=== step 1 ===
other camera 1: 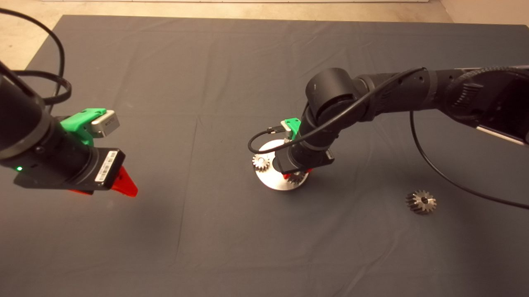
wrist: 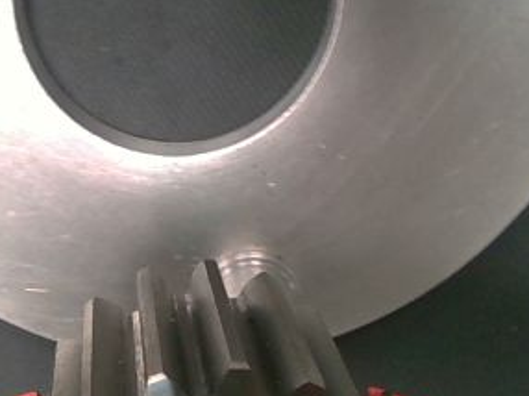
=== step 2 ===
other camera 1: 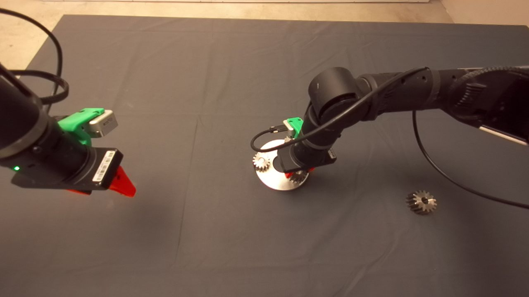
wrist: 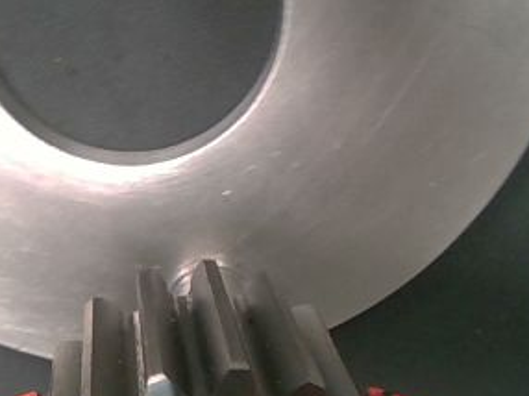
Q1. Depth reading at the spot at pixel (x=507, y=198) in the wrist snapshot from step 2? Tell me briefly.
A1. Its depth is about 14.2cm.

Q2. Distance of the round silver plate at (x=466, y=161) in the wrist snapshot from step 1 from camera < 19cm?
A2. yep

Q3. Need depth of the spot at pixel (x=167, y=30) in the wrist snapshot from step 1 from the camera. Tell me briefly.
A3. Its depth is about 12.4cm.

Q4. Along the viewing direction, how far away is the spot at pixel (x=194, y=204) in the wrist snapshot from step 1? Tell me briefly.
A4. Maybe 13.2cm.

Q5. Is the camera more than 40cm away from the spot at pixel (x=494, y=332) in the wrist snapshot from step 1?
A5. nope

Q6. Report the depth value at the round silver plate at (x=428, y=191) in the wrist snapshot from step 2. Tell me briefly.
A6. Somewhere near 13.4cm.

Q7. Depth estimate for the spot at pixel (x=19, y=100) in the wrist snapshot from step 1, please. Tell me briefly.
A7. The depth is 12.0cm.

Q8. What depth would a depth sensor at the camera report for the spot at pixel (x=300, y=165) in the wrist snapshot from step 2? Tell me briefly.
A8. About 13.0cm from the camera.

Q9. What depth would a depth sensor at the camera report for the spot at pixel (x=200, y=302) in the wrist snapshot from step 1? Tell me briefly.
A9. Maybe 9.0cm.

